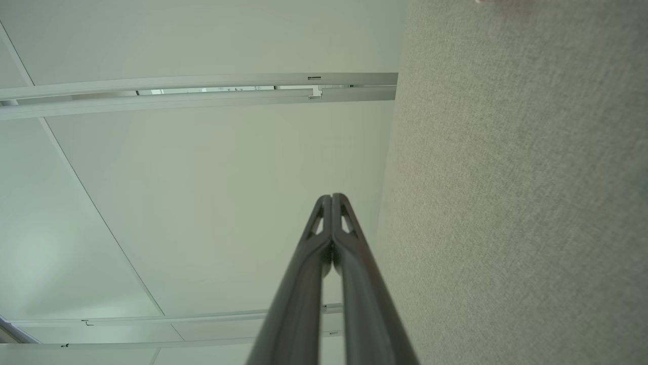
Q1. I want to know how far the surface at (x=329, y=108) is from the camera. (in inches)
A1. 27.9 in

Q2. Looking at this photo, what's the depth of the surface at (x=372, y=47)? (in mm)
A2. 639 mm

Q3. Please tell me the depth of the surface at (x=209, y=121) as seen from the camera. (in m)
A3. 0.699 m

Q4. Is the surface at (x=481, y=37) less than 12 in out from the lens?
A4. yep

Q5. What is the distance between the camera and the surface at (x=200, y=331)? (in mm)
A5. 1203 mm

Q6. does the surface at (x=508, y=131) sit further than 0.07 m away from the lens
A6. yep

